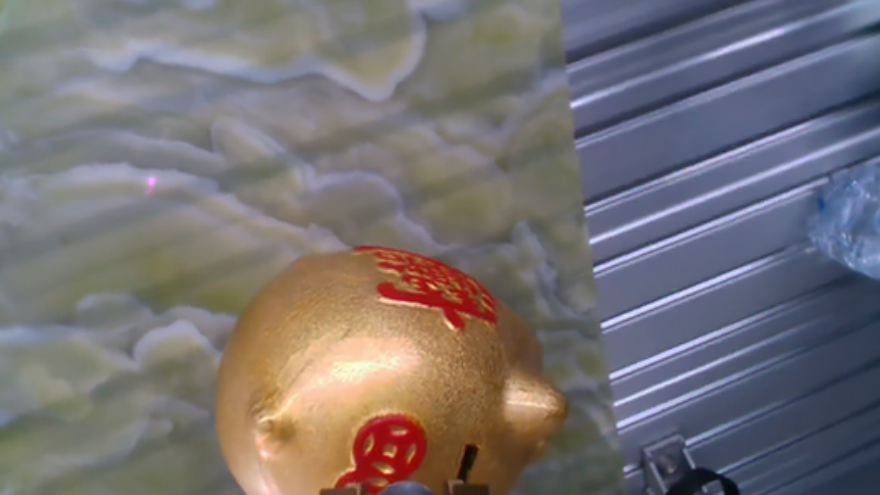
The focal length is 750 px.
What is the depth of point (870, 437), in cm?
56.7
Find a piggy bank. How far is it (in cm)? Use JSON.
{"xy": [386, 389], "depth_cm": 28.1}
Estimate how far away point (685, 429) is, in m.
0.506
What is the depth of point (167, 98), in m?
0.322
